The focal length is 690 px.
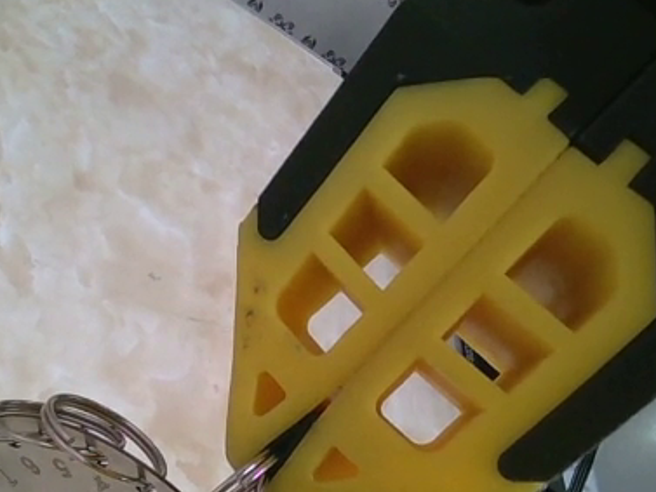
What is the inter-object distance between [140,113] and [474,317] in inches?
13.14

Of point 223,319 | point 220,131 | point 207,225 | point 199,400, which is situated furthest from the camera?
point 220,131

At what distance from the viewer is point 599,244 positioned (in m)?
0.078

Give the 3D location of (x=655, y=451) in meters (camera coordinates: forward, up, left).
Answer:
(0.547, -0.164, -0.260)

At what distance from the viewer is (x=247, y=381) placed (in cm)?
9.4

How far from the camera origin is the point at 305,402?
3.57 inches

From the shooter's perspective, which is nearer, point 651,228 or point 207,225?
point 651,228

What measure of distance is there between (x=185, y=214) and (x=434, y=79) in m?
0.291

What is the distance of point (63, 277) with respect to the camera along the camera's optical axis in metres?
0.290

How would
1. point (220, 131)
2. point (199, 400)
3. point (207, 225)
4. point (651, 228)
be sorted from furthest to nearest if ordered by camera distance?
point (220, 131), point (207, 225), point (199, 400), point (651, 228)

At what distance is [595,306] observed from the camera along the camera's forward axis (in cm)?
7.8

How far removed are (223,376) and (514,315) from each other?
251 mm

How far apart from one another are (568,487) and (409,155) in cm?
39.2

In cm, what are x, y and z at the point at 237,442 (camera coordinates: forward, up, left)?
(9.5, -2.8, 1.3)

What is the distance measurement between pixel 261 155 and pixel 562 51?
36.4cm

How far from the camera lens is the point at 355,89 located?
0.087 meters

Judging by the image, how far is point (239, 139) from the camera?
0.431 meters

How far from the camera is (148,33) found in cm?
43.3

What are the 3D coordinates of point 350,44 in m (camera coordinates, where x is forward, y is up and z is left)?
(0.645, 0.183, -0.019)

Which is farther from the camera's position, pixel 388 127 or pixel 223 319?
pixel 223 319

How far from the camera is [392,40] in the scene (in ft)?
0.279
